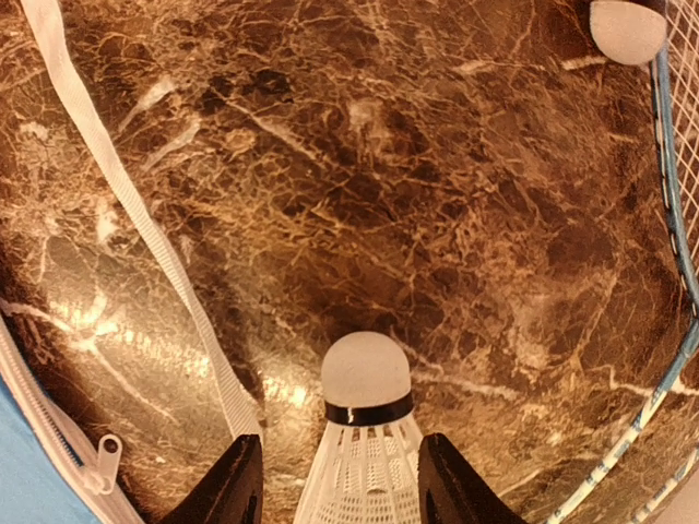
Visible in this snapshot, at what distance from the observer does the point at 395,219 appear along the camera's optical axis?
109mm

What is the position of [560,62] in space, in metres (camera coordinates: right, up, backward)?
(0.073, 0.066, -0.096)

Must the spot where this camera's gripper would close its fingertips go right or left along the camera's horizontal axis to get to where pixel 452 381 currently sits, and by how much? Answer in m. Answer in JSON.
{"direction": "right", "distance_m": 0.040}

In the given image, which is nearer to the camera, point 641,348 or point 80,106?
point 80,106

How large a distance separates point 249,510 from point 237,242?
0.076m

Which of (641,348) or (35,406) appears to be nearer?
(35,406)

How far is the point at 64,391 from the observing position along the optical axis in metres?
0.123

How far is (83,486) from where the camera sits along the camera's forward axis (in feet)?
0.372

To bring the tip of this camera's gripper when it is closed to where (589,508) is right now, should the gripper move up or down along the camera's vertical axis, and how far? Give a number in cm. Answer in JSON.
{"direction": "down", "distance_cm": 9.5}

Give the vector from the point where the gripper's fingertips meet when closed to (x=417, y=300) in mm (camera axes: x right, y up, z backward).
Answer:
(24, 40, -22)

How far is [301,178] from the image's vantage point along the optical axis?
0.344ft

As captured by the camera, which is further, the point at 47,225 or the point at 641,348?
the point at 641,348

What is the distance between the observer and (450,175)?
10.6 cm

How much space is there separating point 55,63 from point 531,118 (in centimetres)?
15.9

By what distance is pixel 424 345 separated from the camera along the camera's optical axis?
0.393 ft

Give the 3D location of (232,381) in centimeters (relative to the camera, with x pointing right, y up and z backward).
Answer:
(-3.6, -3.9, -11.7)

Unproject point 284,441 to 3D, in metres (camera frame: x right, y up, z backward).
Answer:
(-0.021, -0.067, -0.129)

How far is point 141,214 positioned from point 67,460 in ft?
0.358

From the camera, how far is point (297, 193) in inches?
4.17

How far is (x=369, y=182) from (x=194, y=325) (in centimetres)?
7.2

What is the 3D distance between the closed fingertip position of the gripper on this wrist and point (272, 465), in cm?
5.5

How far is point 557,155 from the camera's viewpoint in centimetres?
10.4

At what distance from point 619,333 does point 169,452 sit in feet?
0.632

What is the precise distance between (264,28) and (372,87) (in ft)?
0.120

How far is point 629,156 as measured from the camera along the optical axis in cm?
10.4
